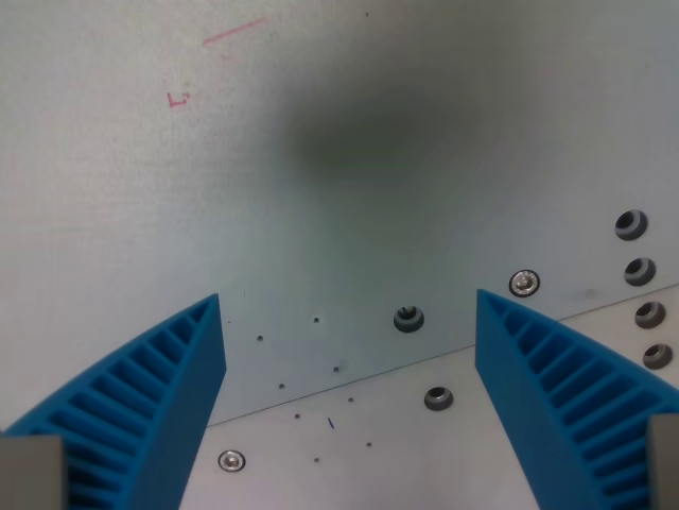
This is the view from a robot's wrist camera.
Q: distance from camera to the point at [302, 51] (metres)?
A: 0.314 m.
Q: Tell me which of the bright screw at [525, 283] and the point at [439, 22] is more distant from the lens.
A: The bright screw at [525, 283].
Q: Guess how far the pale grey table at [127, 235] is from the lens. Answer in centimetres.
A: 34.9 cm.
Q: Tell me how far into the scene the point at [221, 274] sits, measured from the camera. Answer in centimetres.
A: 35.7 cm.
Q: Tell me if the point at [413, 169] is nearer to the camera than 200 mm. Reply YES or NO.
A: NO.
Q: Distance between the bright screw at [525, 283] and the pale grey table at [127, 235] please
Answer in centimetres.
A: 22.1 cm.
